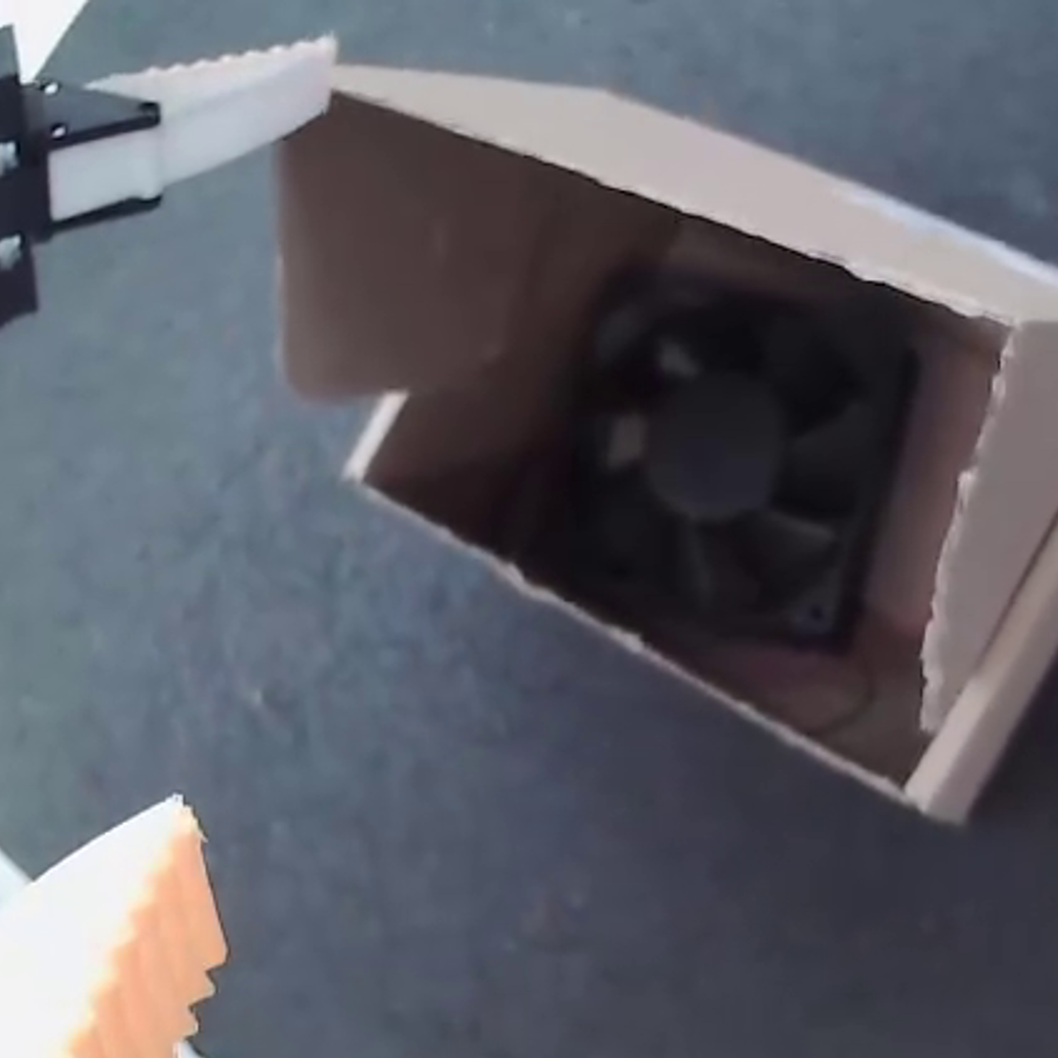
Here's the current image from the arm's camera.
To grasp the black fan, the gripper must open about 0.092 m.
